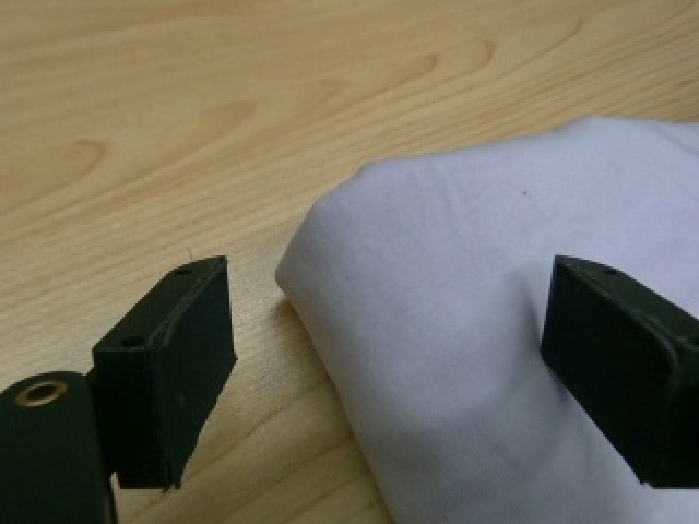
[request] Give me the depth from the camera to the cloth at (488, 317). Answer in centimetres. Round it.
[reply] About 10 centimetres from the camera.
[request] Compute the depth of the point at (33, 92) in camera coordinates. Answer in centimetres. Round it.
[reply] Maybe 15 centimetres.
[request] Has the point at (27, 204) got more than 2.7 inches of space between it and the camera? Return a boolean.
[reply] True
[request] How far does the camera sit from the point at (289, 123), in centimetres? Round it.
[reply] Maybe 16 centimetres.
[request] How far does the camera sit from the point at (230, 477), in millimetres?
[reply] 108 millimetres, roughly.
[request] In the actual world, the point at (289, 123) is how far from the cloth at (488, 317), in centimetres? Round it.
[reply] About 10 centimetres.
